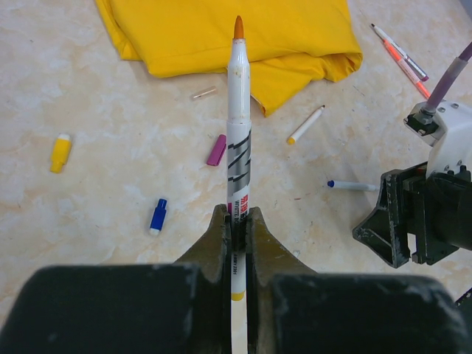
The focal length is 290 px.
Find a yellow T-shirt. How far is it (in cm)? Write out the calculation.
Pixel: (300, 40)
Endpoints: (122, 57), (361, 57)
Size in pixels = 361 - 122 = 239 px
True size: about 31.9 cm
Depth = focal length * true size / size in pixels = 290 * 31.9 / 239 = 38.7 cm
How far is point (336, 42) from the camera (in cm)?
38.1
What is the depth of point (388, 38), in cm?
48.5
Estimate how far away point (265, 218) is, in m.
0.348
